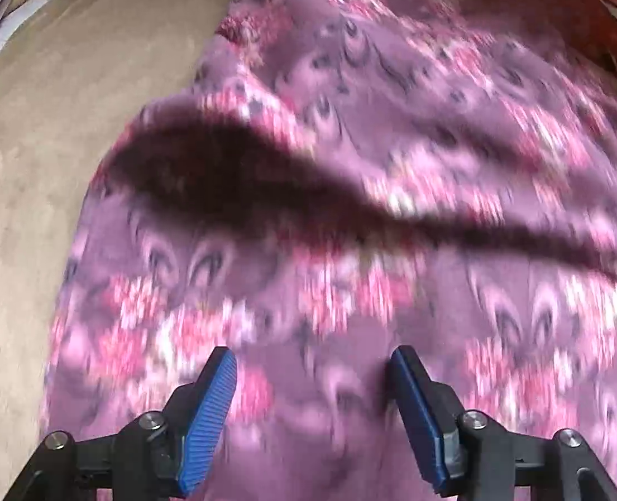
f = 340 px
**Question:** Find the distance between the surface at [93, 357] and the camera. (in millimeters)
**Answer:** 115 millimeters.

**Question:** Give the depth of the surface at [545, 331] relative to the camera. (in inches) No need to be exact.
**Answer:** 5 inches.

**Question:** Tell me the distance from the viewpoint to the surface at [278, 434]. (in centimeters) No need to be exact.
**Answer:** 11 centimeters.

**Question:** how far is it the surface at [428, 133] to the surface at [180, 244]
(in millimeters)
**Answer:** 113 millimeters.

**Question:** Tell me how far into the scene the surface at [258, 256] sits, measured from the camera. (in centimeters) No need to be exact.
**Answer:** 14 centimeters.

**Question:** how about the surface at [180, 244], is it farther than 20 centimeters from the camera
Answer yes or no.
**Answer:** No.

